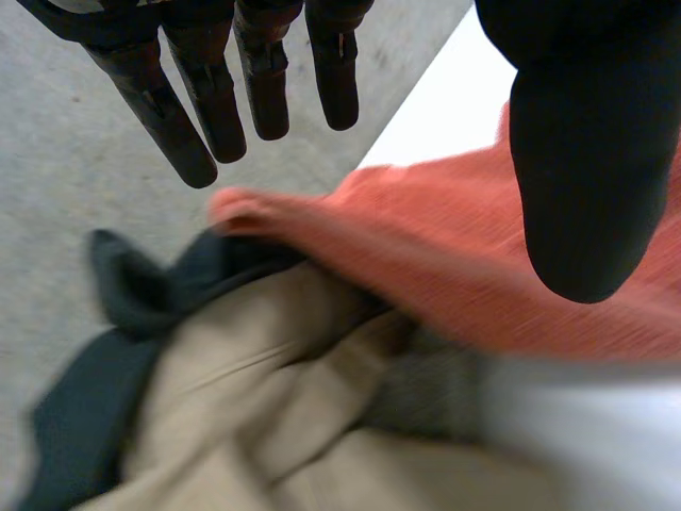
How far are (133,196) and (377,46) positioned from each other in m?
0.42

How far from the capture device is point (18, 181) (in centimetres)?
43.3

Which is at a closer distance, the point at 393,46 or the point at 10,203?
the point at 10,203

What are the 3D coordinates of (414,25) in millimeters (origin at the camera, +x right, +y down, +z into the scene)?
(118, -379, 672)

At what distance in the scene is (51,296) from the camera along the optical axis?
0.45 m

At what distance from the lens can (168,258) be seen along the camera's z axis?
0.50 m

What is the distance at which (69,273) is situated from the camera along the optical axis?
458mm

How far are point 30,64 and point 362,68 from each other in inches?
16.38

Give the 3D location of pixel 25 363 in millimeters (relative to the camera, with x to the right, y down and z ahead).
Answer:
(-339, 112, 443)

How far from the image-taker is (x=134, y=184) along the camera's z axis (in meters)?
0.48

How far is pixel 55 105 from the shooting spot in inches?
17.57

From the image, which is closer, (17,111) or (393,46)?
(17,111)

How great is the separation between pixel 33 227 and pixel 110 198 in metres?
0.08

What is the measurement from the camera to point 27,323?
1.450 feet

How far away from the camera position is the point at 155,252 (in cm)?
49.8

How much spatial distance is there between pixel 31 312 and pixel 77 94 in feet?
0.80
